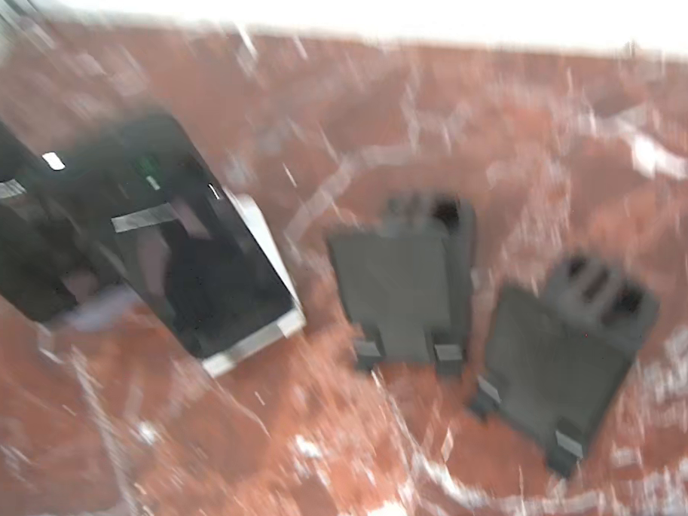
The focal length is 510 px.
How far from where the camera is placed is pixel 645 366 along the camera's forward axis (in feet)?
0.923

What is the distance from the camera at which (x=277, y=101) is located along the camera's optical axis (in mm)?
479

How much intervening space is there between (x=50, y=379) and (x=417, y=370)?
0.886 ft

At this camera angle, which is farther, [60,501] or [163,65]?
[163,65]

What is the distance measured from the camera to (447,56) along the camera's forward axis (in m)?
0.444

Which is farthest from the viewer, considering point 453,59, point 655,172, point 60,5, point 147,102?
point 60,5

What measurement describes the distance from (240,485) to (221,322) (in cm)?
9.5

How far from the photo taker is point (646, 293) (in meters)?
0.283

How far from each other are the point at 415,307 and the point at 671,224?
0.189 metres

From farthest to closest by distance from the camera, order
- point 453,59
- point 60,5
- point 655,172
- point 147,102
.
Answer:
1. point 60,5
2. point 147,102
3. point 453,59
4. point 655,172

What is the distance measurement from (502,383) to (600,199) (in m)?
0.156

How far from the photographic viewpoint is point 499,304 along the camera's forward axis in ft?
0.787

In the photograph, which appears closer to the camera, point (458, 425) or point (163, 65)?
point (458, 425)

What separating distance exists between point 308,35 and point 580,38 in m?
0.255

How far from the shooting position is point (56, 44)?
0.615m

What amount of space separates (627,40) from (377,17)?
0.796ft

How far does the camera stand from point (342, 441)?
0.323 m

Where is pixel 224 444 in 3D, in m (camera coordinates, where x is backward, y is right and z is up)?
(-0.349, -0.073, -0.113)

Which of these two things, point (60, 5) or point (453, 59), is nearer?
point (453, 59)

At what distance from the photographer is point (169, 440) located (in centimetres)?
36.3

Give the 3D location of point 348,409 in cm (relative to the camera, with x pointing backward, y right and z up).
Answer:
(-33.2, 0.5, -9.1)

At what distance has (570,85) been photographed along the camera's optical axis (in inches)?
15.32

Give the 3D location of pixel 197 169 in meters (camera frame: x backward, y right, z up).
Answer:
(-0.301, -0.077, 0.046)
